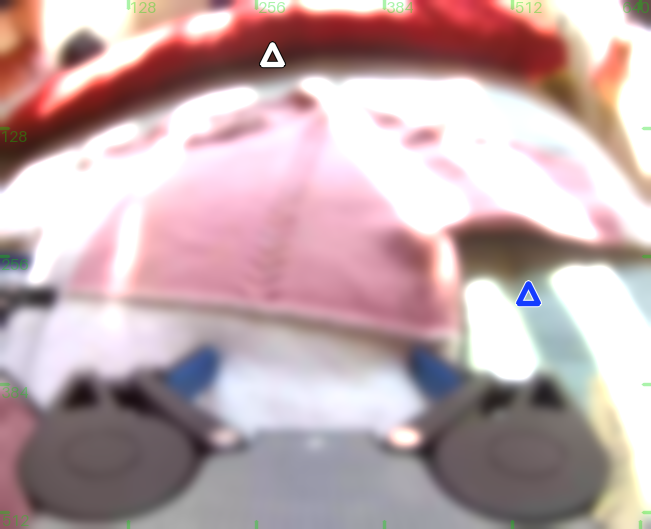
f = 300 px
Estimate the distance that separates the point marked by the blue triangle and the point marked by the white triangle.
The distance is about 59.0 centimeters.
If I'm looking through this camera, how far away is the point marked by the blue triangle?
It's roughly 15.5 centimeters from the lens.
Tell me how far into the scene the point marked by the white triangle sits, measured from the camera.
It's about 46.9 centimeters away.
